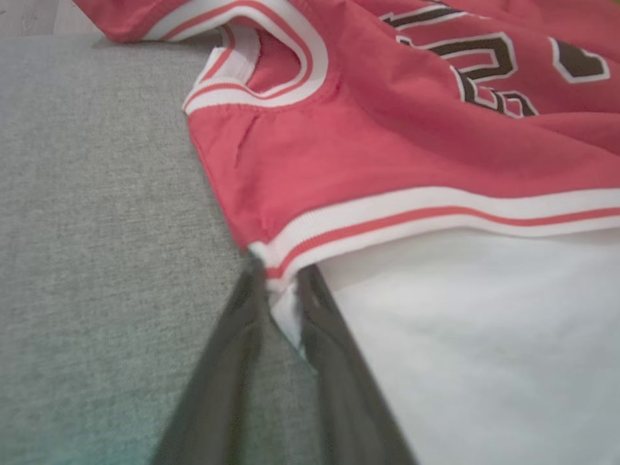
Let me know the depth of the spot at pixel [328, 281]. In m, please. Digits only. 0.099
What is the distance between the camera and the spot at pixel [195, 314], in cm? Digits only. 9.0
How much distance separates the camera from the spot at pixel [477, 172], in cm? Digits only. 13.4
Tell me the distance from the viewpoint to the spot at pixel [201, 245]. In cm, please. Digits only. 10.3
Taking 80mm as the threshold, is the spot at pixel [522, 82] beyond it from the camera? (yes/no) Yes.
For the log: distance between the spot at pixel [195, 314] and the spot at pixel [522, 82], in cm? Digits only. 17.9
